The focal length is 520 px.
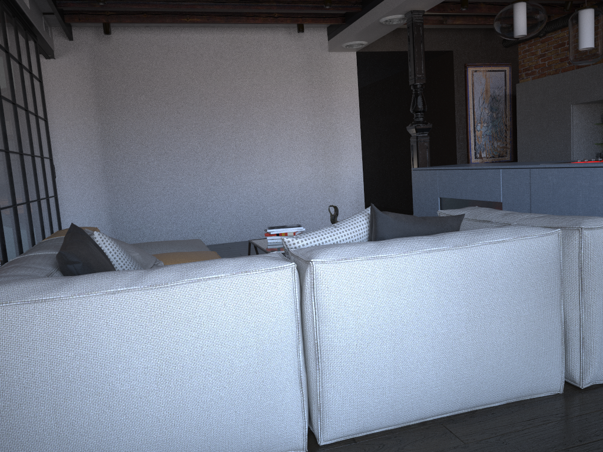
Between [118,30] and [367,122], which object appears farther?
[367,122]

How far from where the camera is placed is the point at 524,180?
12.0ft

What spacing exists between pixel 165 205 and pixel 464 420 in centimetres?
532

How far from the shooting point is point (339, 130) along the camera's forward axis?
7.14 m

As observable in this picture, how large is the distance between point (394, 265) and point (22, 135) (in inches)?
139

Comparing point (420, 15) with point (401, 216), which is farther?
point (420, 15)

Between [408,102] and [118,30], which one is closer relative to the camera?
[118,30]

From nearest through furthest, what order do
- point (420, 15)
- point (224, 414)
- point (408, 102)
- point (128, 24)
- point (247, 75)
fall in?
point (224, 414), point (420, 15), point (128, 24), point (247, 75), point (408, 102)

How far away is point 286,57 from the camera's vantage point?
6.83 meters

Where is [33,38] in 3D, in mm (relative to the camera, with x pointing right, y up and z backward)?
(-2541, 1809, -4947)

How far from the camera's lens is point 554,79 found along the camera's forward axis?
6282 mm

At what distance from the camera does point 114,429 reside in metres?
1.53

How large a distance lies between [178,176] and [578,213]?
4.73 m

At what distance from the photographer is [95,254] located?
217 centimetres

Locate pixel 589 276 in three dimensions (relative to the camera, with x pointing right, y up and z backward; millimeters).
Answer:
(1110, -183, -2012)

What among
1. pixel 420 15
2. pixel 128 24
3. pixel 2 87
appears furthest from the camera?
pixel 128 24

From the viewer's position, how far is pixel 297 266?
1.84m

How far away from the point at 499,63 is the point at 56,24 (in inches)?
235

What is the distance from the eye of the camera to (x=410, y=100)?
883cm

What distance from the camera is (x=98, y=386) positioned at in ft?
4.94

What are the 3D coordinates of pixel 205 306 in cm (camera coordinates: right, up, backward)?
(-30, -24, -160)

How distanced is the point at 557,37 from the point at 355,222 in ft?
21.1

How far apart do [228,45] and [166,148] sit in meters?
1.53
